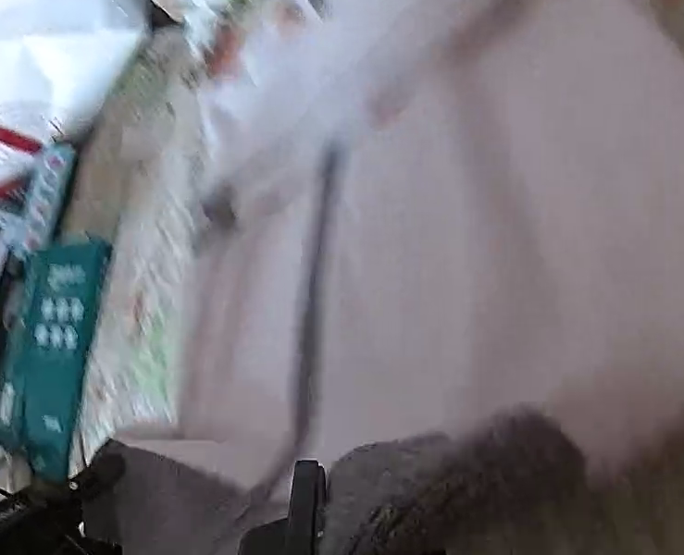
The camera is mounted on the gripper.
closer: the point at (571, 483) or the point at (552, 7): the point at (571, 483)
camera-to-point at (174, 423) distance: 0.41 m
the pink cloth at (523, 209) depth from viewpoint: 0.20 m
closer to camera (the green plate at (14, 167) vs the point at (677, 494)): not visible
